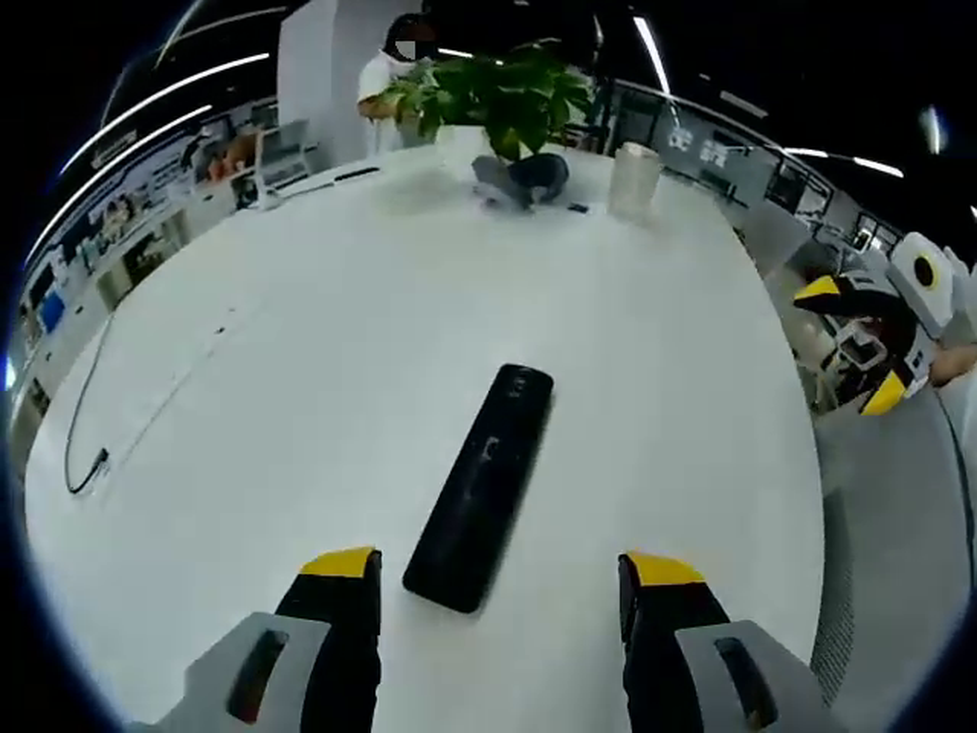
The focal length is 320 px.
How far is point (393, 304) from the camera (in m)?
0.266
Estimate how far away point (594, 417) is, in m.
0.210
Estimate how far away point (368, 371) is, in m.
0.216
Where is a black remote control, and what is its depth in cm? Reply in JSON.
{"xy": [455, 556], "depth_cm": 13.8}
